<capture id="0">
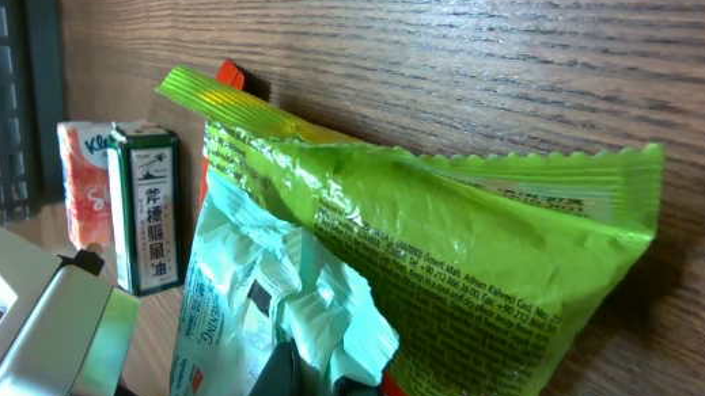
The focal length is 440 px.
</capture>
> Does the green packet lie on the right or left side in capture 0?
right
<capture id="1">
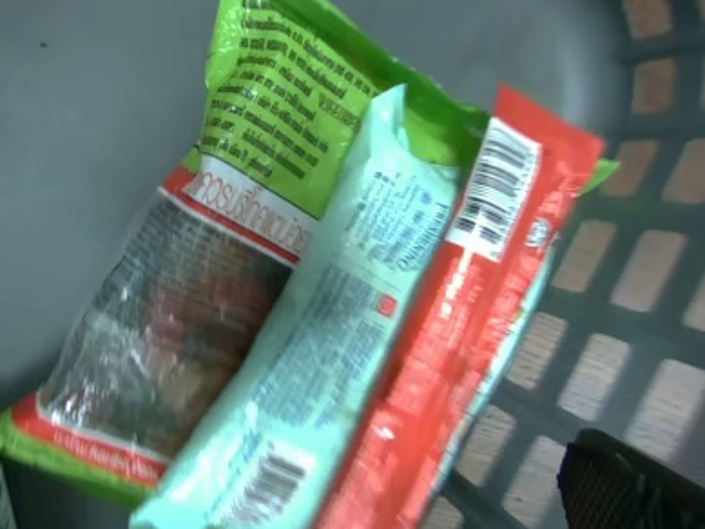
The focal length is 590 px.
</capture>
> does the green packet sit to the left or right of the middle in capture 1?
left
